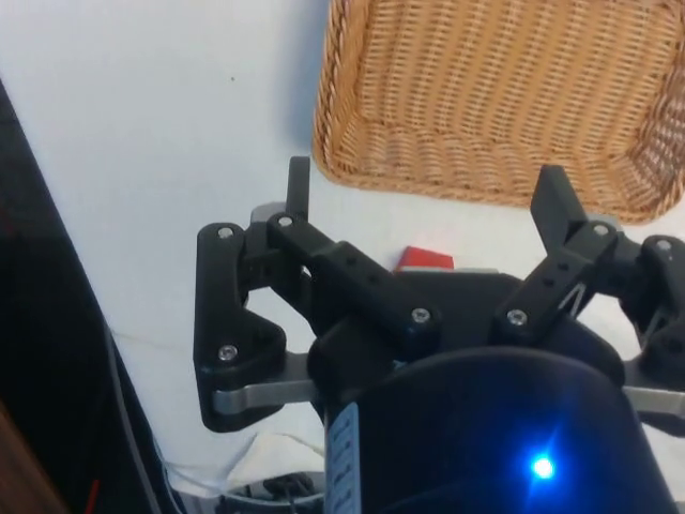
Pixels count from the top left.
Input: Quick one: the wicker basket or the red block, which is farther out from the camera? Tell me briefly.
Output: The red block is deeper.
